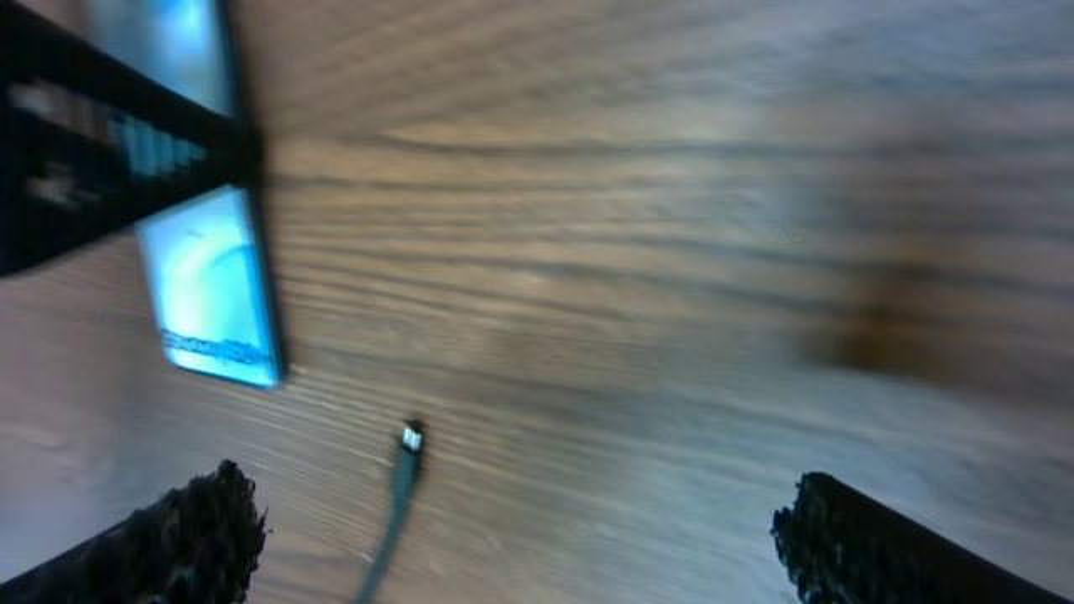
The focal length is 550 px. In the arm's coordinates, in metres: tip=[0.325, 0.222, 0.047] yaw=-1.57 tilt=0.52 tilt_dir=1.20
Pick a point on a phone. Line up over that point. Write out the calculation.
Phone: pixel (165, 36)
Going straight down, the gripper lands at: (635, 385)
Offset right in the picture ≈ -0.181 m
Offset up in the picture ≈ 0.102 m
Picture right, in the arm's axes = (cos(yaw), sin(yaw)) = (cos(-1.57), sin(-1.57)) = (0.001, -1.000)
Picture up, in the arm's axes = (-sin(yaw), cos(yaw)) = (1.000, 0.001)
Move = offset right * picture right + offset up * picture up = -0.181 * (0.001, -1.000) + 0.102 * (1.000, 0.001) = (0.102, 0.181) m
Target = tip + move = (0.325, 0.222) + (0.102, 0.181) = (0.427, 0.403) m
Distance to move = sqrt(0.102^2 + 0.181^2) = 0.208 m
Lined up before the move (within 0.02 m)? 0.208 >= 0.02, so no
